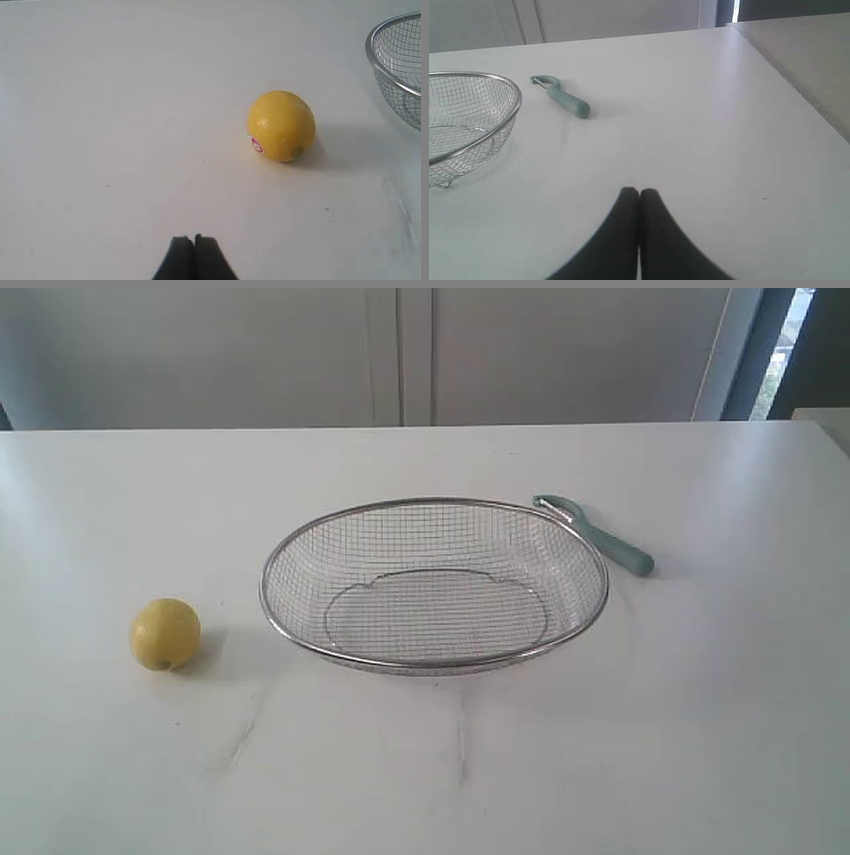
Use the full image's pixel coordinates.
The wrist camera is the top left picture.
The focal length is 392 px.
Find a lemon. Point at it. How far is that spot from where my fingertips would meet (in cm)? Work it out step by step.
Where the fingertips would meet: pixel (193, 265), depth ≈ 12.0 cm
Lemon: pixel (281, 127), depth ≈ 30.8 cm
Forward = object depth - fingertip depth = 30.8 - 12.0 = 18.8 cm
Right of the fingertips ≈ 7.2 cm
Down from the fingertips ≈ -5.8 cm
Total distance = sqrt(forward^2 + right^2 + down^2) = sqrt(18.8^2 + 7.2^2 + (-5.8)^2) = 21.0 cm
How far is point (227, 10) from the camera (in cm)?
62.0
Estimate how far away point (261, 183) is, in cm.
32.6
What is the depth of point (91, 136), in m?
0.378
